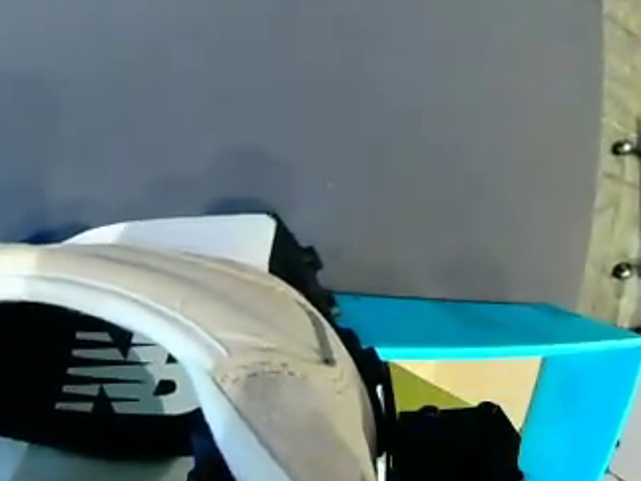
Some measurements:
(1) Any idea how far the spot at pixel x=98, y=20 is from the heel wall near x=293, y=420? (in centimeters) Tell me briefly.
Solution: Around 37 cm.
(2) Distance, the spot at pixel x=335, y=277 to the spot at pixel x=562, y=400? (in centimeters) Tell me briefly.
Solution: Just about 28 cm.
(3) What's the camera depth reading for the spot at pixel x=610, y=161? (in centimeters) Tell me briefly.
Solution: Around 130 cm.
